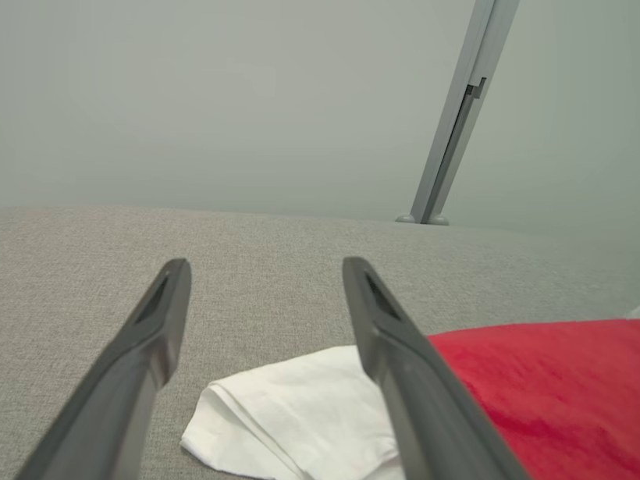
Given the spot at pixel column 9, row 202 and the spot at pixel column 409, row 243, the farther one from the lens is the spot at pixel column 9, row 202.
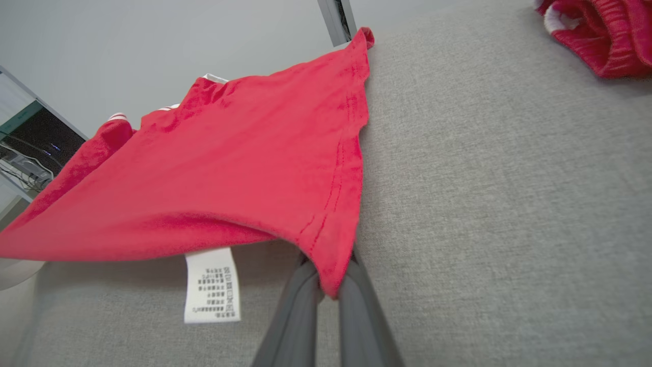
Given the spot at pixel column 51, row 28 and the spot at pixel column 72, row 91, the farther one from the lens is the spot at pixel column 72, row 91.
